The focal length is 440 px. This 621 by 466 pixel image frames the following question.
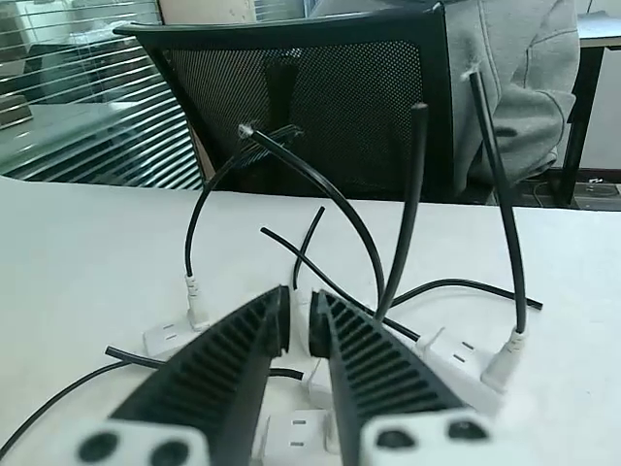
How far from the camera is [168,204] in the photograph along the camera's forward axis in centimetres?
51.5

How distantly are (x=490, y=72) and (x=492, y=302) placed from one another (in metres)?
0.329

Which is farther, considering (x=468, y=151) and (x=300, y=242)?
(x=468, y=151)

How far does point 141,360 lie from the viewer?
28.6cm

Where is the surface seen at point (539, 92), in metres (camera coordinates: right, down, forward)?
(0.278, -0.160, 0.526)

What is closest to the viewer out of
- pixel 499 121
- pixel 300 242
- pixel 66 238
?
pixel 300 242

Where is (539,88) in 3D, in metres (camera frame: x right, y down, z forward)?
(0.282, -0.167, 0.534)

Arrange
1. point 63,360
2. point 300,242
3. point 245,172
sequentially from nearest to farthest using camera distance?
point 63,360 → point 300,242 → point 245,172

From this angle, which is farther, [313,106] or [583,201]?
[583,201]

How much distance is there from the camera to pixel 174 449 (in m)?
0.070

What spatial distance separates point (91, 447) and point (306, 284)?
0.936ft

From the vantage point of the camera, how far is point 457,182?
557 millimetres

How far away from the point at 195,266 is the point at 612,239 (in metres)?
0.350

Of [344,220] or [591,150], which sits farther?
[591,150]

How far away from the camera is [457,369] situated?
24.1 centimetres

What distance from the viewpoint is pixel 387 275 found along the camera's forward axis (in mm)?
347

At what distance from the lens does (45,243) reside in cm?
47.1

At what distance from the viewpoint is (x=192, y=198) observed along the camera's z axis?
51.9 centimetres

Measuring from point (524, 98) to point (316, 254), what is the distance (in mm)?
339

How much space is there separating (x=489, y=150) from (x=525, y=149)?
414 millimetres

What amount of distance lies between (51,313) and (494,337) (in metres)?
0.341

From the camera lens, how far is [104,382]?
294 millimetres

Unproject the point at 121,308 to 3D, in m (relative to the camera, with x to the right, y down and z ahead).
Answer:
(-0.149, 0.066, 0.359)
